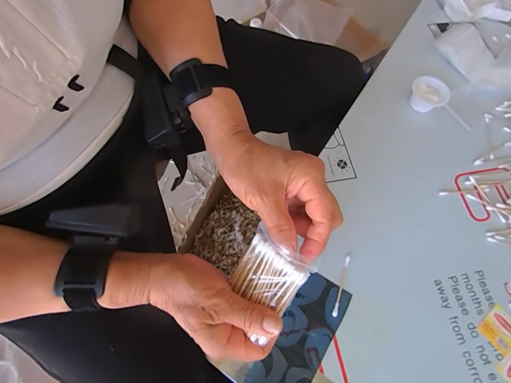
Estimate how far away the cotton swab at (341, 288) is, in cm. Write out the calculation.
Edges: (348, 253), (334, 317)
Real size ≈ 7.8 cm
Size in pixels = √((348 − 334)² + (317 − 253)²) = 66 px
Focal length ≈ 290 px
Depth = focal length × real size ÷ size in pixels = 290 × 7.8 ÷ 66 = 34.3 cm
